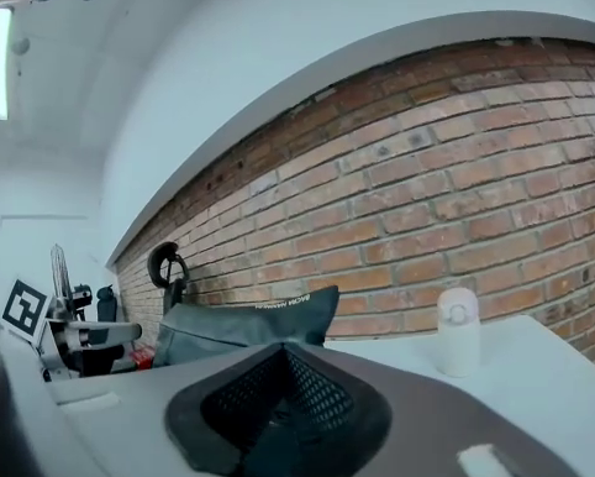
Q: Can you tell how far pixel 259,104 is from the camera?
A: In this image, the depth of pixel 259,104 is roughly 45.6 centimeters.
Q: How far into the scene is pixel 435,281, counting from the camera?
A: From the viewpoint of this photo, pixel 435,281 is 35.9 centimeters away.
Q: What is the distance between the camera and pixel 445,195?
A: The camera sees pixel 445,195 at a depth of 35.4 centimeters.
